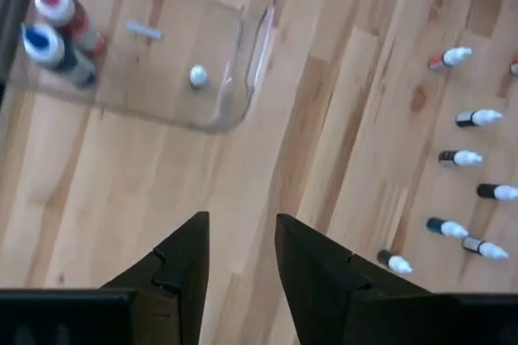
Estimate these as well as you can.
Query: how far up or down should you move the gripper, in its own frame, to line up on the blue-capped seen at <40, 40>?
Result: up: 7.2 centimetres
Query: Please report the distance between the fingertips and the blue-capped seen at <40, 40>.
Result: 24.0 centimetres
